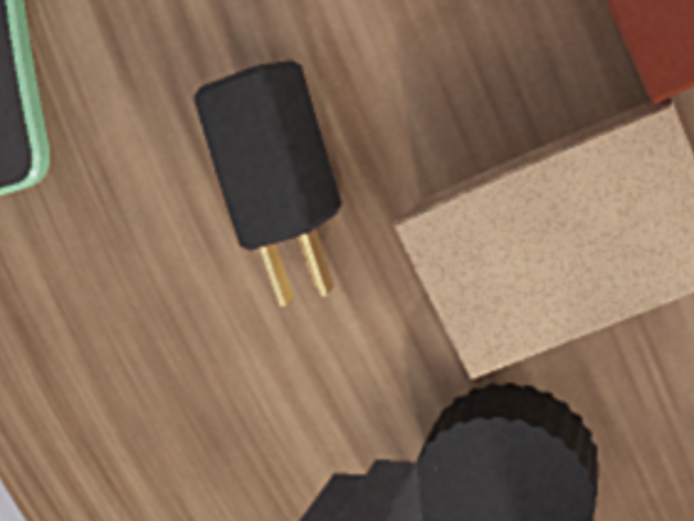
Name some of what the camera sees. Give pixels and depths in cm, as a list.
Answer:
- box [569,238]: 18.4 cm
- cap [507,480]: 21.3 cm
- plug [270,164]: 20.3 cm

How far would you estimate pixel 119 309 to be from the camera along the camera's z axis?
0.267 m

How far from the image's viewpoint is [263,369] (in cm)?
25.4

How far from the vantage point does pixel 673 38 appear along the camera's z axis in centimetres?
13.7

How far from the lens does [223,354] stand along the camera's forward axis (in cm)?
25.8

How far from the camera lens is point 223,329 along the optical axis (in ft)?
0.837
